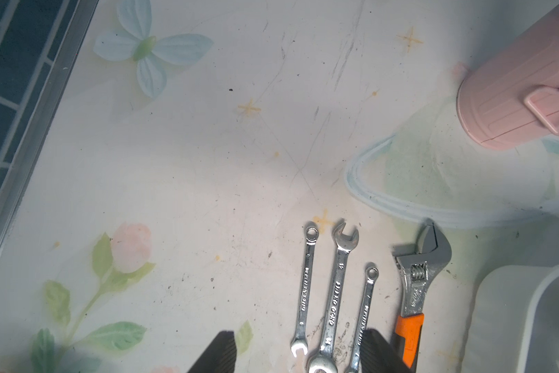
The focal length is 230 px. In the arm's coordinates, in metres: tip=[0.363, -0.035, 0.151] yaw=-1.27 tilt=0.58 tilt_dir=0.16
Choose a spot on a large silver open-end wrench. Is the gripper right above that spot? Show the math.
Large silver open-end wrench: at (321, 361)
Where the gripper would land: (285, 265)
Gap right in the image ≈ 0.036 m
Gap up in the image ≈ -0.087 m
Image right, in the arm's axes = (cos(yaw), sin(yaw)) = (cos(-1.27), sin(-1.27)) = (0.296, -0.955)
Image up, in the arm's axes = (-sin(yaw), cos(yaw)) = (0.955, 0.296)
Move = gap right × image right + gap up × image up = 0.036 × (0.296, -0.955) + (-0.087) × (0.955, 0.296) = (-0.072, -0.060) m
Goal = tip + move = (0.363, -0.035) + (-0.072, -0.060) = (0.291, -0.095) m
Length of the move = √((-0.072)² + (-0.060)²) = 0.094 m
Lined up (within 0.02 m)? 0.094 ≥ 0.02, so no
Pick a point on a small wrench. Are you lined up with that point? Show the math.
Small wrench: at (298, 344)
Where the gripper would land: (285, 265)
Gap right in the image ≈ 0.013 m
Gap up in the image ≈ -0.072 m
Image right, in the arm's axes = (cos(yaw), sin(yaw)) = (cos(-1.27), sin(-1.27)) = (0.296, -0.955)
Image up, in the arm's axes = (-sin(yaw), cos(yaw)) = (0.955, 0.296)
Move = gap right × image right + gap up × image up = 0.013 × (0.296, -0.955) + (-0.072) × (0.955, 0.296) = (-0.065, -0.034) m
Goal = tip + move = (0.363, -0.035) + (-0.065, -0.034) = (0.298, -0.069) m
Length of the move = √((-0.065)² + (-0.034)²) = 0.073 m
Lined up (within 0.02 m)? 0.073 ≥ 0.02, so no
